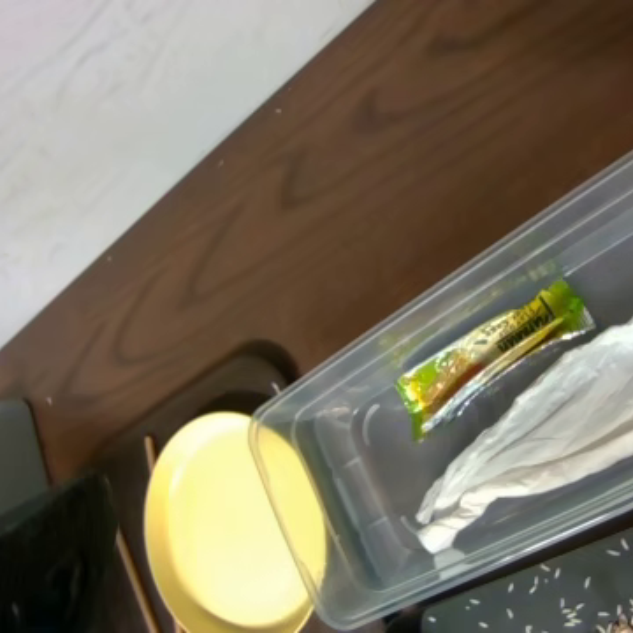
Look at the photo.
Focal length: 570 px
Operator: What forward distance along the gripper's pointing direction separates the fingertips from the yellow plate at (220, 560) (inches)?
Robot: The yellow plate at (220, 560) is 10.7 in ahead.
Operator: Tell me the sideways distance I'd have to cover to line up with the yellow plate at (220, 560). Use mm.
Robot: 142 mm left, more or less.
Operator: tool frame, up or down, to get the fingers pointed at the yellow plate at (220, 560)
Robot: The gripper should go down.
